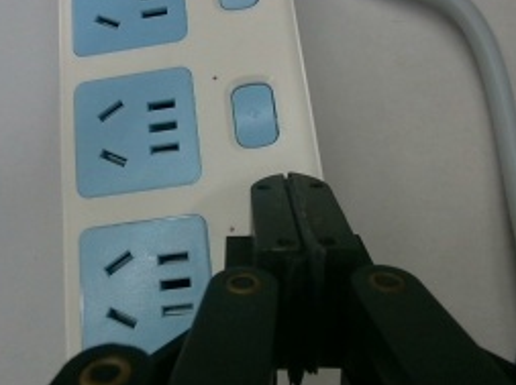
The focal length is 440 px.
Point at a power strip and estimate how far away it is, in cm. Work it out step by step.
Pixel: (127, 170)
Edge pixels: (61, 145), (314, 141)
Size in pixels = sqrt((314 - 61)^2 + (145 - 141)^2) = 253 px
True size: about 7.1 cm
Distance from the camera = focal length * true size / size in pixels = 440 * 7.1 / 253 = 12.3 cm
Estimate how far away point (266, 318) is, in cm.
6.3
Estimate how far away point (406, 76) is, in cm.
15.0
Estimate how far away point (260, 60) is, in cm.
12.6
